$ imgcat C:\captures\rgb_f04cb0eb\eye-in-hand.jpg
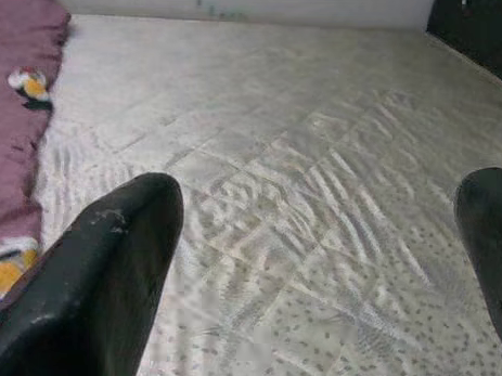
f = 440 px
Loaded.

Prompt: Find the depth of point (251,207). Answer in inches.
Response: Close to 27.5 inches.

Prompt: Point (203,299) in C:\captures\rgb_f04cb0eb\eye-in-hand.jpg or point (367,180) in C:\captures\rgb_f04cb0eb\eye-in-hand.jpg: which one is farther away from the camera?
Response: Point (367,180) in C:\captures\rgb_f04cb0eb\eye-in-hand.jpg is more distant.

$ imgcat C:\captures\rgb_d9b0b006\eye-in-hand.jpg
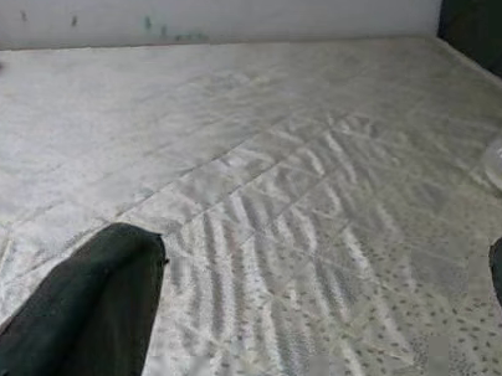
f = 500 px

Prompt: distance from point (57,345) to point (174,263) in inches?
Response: About 25.0 inches, straight-line.

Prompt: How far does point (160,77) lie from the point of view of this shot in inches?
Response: Approximately 48.5 inches.

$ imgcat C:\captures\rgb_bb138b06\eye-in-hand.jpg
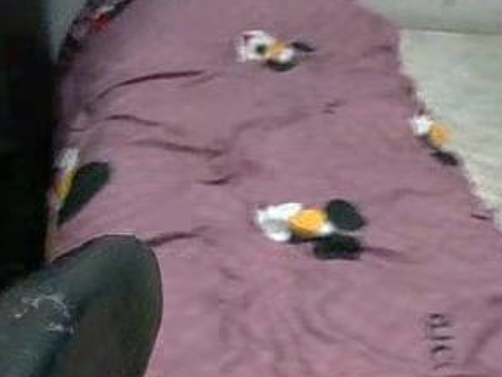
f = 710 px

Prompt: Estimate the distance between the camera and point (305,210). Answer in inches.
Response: Estimated at 31.5 inches.

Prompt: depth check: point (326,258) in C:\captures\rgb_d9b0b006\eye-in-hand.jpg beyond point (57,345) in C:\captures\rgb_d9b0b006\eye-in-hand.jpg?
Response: yes

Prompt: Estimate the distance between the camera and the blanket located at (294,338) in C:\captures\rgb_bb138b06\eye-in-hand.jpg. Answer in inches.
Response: The camera is 24.9 inches from the blanket located at (294,338) in C:\captures\rgb_bb138b06\eye-in-hand.jpg.

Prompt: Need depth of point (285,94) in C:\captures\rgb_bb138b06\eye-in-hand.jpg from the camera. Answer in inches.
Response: About 41.2 inches.

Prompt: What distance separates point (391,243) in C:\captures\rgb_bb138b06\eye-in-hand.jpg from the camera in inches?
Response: The camera is 30.0 inches from point (391,243) in C:\captures\rgb_bb138b06\eye-in-hand.jpg.

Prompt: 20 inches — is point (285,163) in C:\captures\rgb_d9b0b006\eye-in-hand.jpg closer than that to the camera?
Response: no

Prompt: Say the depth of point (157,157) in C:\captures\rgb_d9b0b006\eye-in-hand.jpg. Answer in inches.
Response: Approximately 36.5 inches.

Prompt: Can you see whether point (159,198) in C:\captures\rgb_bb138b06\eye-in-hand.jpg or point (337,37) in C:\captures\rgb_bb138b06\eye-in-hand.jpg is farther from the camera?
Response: Point (337,37) in C:\captures\rgb_bb138b06\eye-in-hand.jpg sits farther back.

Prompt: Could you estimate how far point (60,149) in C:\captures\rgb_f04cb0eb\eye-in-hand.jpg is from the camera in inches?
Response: Looks like 30.3 inches.

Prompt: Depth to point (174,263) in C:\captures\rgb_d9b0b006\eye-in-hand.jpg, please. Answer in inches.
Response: Approximately 27.1 inches.

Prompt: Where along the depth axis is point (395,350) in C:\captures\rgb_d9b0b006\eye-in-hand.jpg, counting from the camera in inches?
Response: Close to 22.1 inches.

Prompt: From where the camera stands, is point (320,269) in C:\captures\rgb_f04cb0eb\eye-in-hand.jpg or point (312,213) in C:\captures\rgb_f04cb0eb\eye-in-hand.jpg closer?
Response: Point (320,269) in C:\captures\rgb_f04cb0eb\eye-in-hand.jpg is in front.

